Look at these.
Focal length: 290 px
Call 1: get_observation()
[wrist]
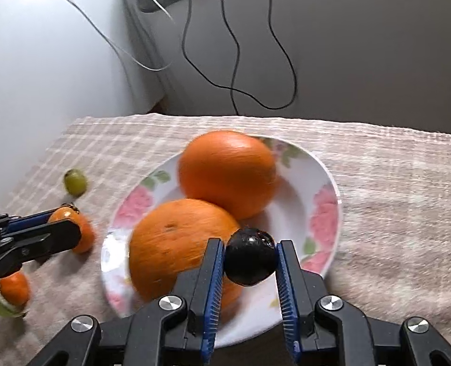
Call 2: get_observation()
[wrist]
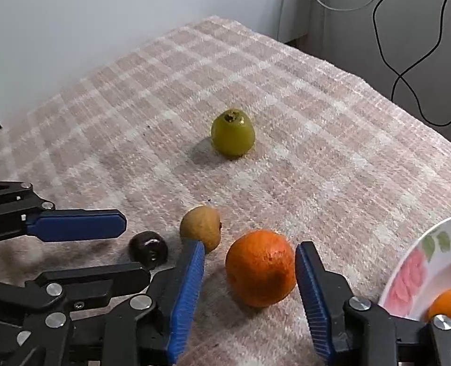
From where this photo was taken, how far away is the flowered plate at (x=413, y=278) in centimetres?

~12.3 centimetres

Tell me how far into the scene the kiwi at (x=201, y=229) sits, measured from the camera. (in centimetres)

~16.0 centimetres

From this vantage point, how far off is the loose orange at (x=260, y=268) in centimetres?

~13.0 centimetres

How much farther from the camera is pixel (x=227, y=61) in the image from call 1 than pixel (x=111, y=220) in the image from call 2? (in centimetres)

42.4 centimetres

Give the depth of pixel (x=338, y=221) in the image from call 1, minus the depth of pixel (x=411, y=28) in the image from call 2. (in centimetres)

-20.1 centimetres

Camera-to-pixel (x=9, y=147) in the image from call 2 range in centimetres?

~25.0 centimetres

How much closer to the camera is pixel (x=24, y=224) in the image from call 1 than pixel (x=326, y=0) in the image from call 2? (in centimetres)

31.8 centimetres

